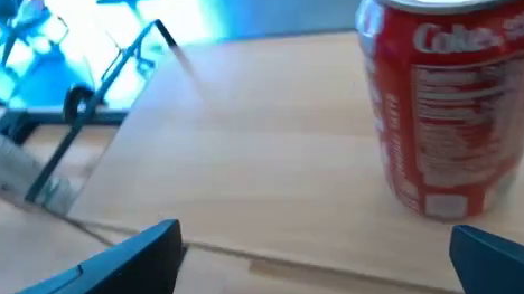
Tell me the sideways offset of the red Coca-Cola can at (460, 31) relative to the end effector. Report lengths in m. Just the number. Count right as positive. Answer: +0.036
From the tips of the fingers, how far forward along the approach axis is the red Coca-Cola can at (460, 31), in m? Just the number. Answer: 0.011
